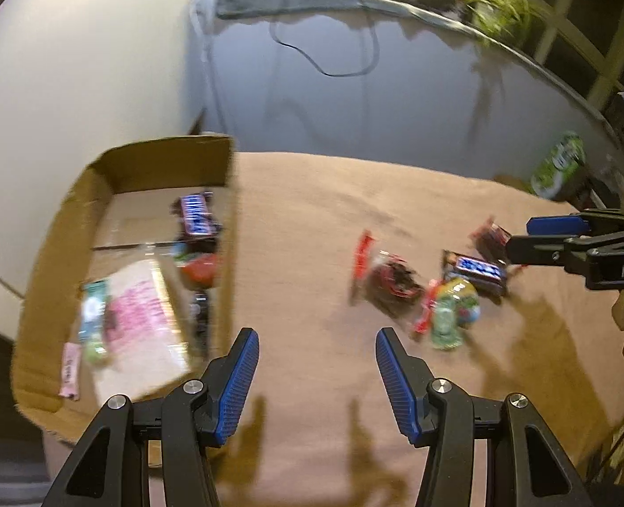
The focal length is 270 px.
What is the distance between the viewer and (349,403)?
17.4 cm

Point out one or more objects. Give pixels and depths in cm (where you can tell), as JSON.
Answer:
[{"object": "blue-labelled chocolate bar", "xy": [196, 219], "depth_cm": 21.0}, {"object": "brown cloth-covered counter", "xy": [305, 217], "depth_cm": 26.2}, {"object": "red jelly cup", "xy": [198, 268], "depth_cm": 19.9}, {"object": "cardboard box", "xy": [228, 235]}, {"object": "wrapped bread slice", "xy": [140, 320], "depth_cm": 14.8}, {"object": "small pink packet", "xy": [71, 367]}]

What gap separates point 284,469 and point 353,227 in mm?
218

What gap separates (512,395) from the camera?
0.060 m

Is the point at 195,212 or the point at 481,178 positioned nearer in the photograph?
the point at 195,212

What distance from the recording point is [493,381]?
18.6cm

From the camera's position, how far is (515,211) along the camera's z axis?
311 millimetres

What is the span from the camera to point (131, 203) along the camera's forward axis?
25.0 cm

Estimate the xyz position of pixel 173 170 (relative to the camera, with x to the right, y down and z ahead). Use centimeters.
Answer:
(-14.6, -8.9, 25.3)

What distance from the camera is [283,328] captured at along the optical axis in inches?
7.99

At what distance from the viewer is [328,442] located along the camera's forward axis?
0.157 m

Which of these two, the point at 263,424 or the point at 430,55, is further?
the point at 430,55

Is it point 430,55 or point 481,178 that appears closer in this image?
point 430,55

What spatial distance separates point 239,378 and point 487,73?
824 mm

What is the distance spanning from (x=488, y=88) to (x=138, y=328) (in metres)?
0.870

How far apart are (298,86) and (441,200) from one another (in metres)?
0.496

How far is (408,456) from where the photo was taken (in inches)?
5.97

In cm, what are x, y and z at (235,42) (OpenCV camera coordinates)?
(-17.7, -49.1, 47.2)
